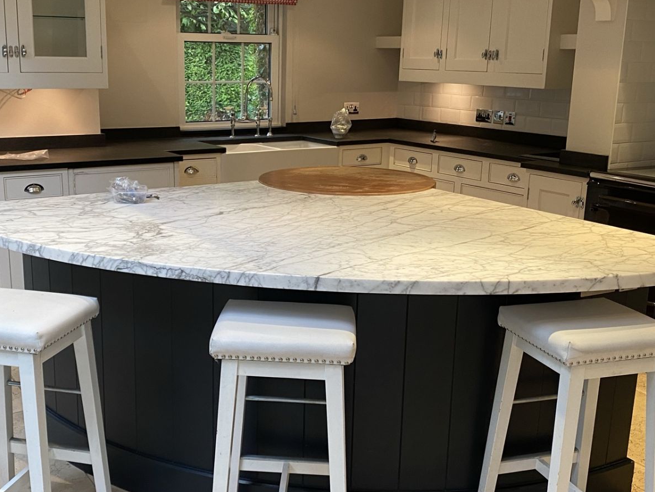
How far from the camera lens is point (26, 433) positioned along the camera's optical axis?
2.01m

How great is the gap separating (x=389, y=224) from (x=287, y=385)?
660 mm

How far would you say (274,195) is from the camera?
3110 mm

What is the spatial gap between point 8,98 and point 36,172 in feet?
2.09

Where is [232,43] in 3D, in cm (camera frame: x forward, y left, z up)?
(559, 68, 144)

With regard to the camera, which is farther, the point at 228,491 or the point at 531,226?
the point at 531,226

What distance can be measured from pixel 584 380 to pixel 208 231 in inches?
45.8

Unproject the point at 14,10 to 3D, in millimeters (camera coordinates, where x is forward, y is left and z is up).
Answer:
(3939, 1593, 1199)

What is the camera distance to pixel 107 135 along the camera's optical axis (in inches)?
197

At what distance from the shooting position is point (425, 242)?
239cm

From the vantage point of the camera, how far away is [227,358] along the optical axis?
1982mm

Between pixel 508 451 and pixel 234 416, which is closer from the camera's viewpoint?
pixel 234 416

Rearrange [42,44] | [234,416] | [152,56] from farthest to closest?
[152,56] > [42,44] > [234,416]

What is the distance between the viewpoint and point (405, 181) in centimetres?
341

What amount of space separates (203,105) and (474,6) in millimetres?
1958

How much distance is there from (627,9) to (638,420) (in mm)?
2108

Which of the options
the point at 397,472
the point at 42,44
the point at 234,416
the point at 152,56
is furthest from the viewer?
the point at 152,56

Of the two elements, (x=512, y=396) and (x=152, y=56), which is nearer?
(x=512, y=396)

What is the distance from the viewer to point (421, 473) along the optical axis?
8.03 ft

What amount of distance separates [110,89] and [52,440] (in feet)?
9.26

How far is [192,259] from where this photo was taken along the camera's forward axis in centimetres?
209

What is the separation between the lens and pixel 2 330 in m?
2.00

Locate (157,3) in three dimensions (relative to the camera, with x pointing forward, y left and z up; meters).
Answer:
(5.10, 1.11, 1.58)
